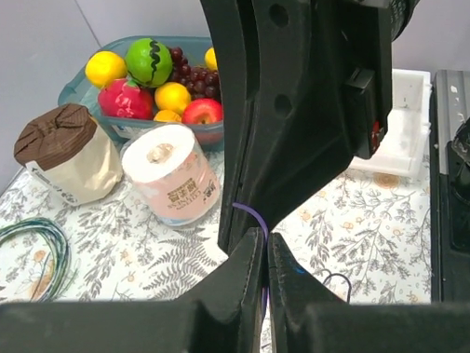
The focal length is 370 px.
Question: Wider than 5cm? I mean the paper roll @ <166, 165>. (yes/no)
Answer: yes

Question: Along its longest axis, how long is the paper roll @ <166, 165>?
Answer: ~14.5cm

Question: Quick one: depth of the paper roll @ <166, 165>?
Answer: ~48.1cm

Question: Next, the distance between the teal fruit basket @ <78, 92> and the paper roll @ <166, 165>.
Answer: ~32.8cm

